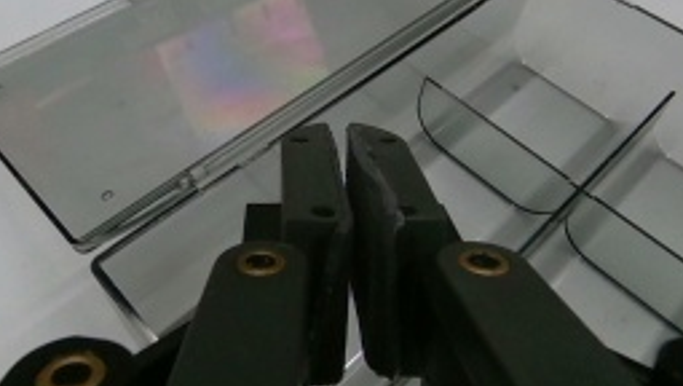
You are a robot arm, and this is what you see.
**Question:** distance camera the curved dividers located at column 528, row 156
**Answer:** ~18.1 centimeters

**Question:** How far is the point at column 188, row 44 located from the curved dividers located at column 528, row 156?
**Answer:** ~13.5 centimeters

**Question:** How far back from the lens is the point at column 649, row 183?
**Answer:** ~20.8 centimeters

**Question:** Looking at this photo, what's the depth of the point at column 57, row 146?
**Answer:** ~19.3 centimeters

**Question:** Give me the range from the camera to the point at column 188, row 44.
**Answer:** ~22.7 centimeters

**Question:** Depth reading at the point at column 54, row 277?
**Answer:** ~16.9 centimeters

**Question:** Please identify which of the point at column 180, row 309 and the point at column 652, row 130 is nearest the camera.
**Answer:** The point at column 180, row 309

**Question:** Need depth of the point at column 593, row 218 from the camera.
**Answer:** ~17.7 centimeters

